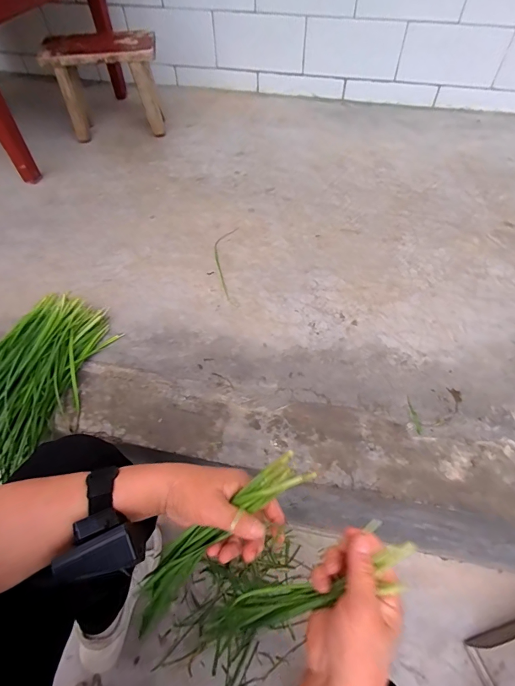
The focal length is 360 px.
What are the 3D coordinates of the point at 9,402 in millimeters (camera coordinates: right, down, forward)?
(-355, 86, 528)

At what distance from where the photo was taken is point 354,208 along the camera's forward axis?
2.772ft

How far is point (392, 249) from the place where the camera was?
0.759 metres

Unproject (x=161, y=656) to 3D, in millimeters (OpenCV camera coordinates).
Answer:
(-169, 553, 645)

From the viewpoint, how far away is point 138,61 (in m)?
0.899

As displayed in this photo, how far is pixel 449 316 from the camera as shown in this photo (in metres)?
0.643

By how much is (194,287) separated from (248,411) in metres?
0.281

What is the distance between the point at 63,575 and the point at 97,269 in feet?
1.870

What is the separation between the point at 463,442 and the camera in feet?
1.663

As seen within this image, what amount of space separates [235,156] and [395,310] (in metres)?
0.630

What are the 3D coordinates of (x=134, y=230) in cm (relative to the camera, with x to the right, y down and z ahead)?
(-26.9, -24.8, 80.5)

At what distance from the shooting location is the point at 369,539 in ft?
0.970

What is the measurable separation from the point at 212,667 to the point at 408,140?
4.354 ft

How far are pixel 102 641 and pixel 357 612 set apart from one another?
52.5 cm

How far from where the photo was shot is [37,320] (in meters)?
0.598

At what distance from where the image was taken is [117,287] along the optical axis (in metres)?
0.710

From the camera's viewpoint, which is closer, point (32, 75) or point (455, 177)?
point (455, 177)

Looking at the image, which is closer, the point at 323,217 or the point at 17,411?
the point at 17,411

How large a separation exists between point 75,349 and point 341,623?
532 mm

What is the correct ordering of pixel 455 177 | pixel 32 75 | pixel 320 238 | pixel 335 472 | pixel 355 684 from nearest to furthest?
1. pixel 355 684
2. pixel 335 472
3. pixel 320 238
4. pixel 455 177
5. pixel 32 75

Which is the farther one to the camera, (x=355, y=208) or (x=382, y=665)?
(x=355, y=208)

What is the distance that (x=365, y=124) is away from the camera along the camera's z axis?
1118mm

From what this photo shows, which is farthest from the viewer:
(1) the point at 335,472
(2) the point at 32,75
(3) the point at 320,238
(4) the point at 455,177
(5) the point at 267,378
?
(2) the point at 32,75
